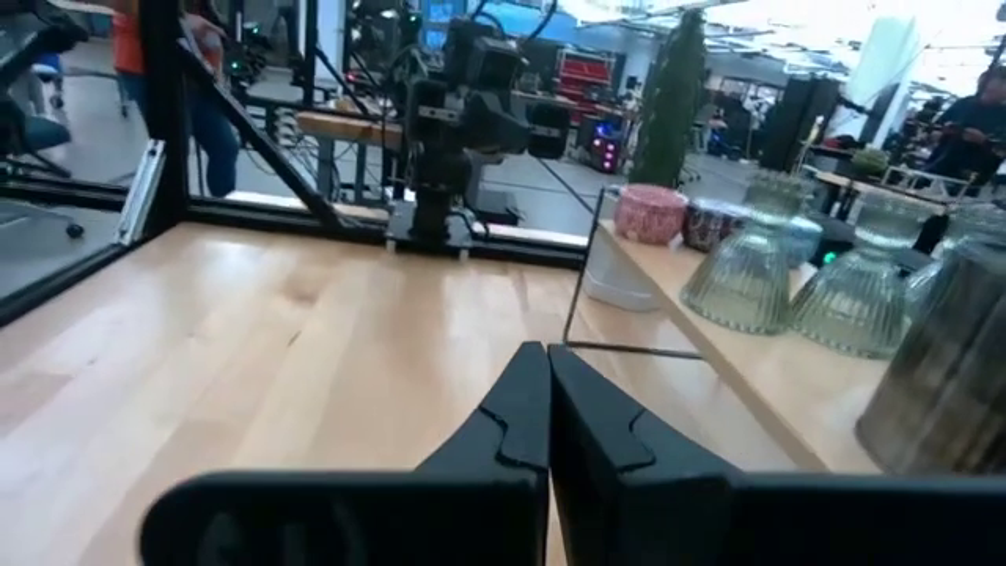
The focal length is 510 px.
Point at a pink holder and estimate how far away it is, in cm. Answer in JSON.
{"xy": [651, 206], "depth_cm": 43.9}
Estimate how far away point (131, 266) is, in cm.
57.0
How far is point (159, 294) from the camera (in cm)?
52.1
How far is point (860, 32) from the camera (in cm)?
374.3
